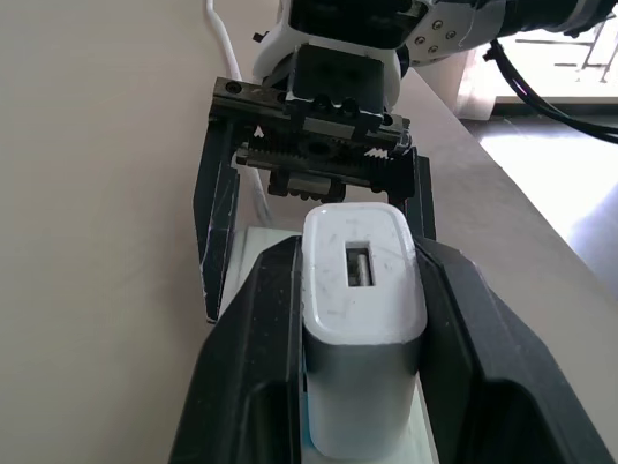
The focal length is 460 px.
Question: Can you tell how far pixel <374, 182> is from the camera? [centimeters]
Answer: 17.5 centimeters

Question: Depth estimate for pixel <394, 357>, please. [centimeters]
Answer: 7.8 centimeters

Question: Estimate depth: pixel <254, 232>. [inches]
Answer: 6.2 inches

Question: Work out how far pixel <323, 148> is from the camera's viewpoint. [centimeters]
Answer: 16.8 centimeters

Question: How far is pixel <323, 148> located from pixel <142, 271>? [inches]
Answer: 3.7 inches

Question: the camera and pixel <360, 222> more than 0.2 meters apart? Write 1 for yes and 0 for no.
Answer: 0

